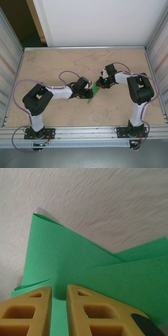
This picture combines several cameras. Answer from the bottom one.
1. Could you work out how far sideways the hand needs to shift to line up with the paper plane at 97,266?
right by 1.5 cm
